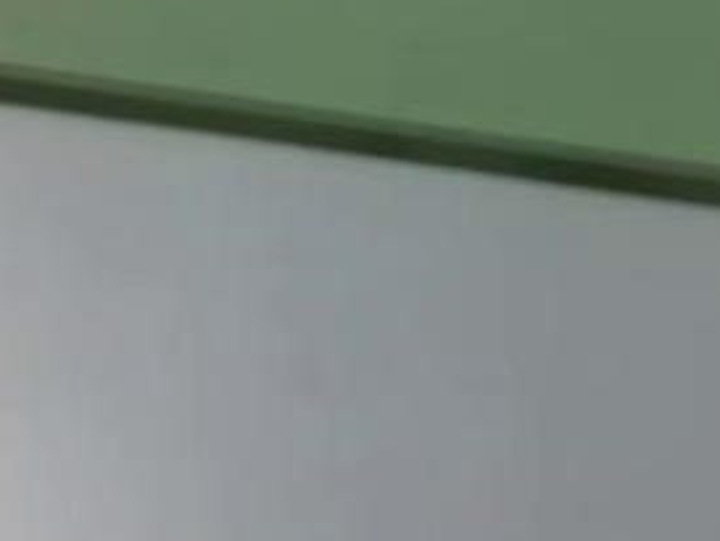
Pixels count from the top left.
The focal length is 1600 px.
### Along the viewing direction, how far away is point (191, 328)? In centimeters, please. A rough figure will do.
39 cm

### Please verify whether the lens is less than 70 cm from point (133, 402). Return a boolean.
true

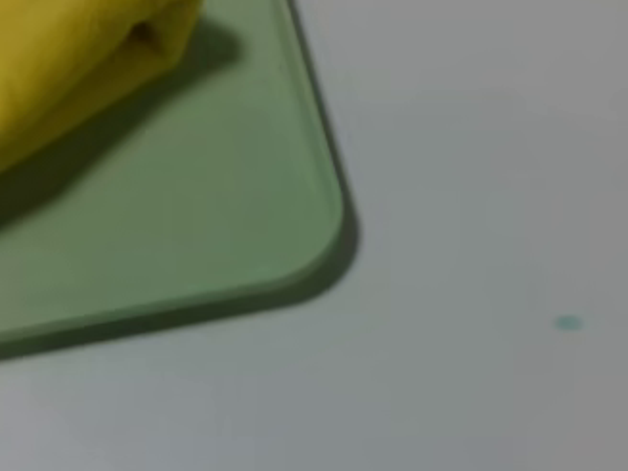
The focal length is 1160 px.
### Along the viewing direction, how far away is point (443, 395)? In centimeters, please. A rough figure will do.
39 cm

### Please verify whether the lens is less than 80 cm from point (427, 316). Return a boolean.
true

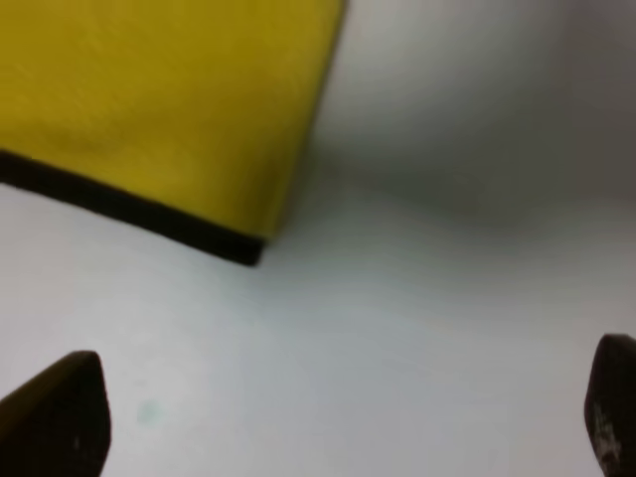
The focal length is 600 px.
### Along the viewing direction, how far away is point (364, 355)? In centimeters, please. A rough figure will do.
20 cm

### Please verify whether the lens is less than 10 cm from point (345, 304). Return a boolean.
false

